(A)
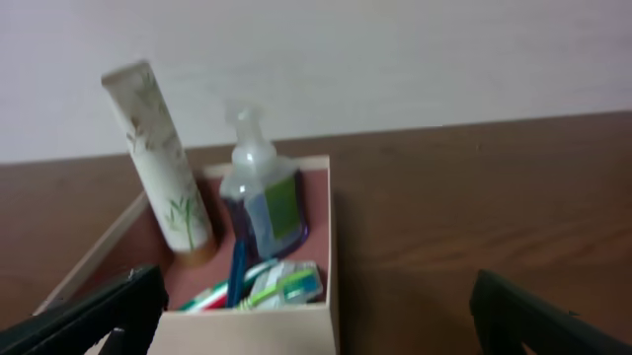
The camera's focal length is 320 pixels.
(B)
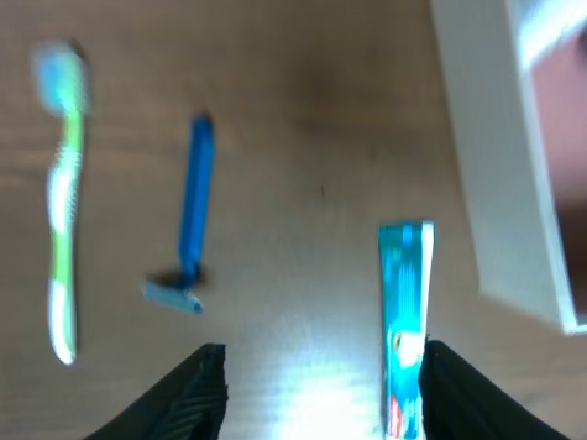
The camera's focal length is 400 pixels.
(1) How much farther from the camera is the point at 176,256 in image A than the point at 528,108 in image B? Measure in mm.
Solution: 194
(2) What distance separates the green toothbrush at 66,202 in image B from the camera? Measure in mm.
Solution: 250
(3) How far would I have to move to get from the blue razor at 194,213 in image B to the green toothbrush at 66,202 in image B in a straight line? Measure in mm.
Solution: 80
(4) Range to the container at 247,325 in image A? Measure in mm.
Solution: 184
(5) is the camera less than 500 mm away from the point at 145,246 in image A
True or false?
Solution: True.
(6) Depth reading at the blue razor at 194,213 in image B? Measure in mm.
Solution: 244
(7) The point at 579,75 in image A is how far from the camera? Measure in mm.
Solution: 537
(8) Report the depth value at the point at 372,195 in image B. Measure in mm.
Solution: 243
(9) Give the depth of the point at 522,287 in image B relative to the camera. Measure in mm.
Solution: 182
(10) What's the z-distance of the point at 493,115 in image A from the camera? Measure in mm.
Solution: 581
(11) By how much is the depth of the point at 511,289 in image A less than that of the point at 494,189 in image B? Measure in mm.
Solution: 114
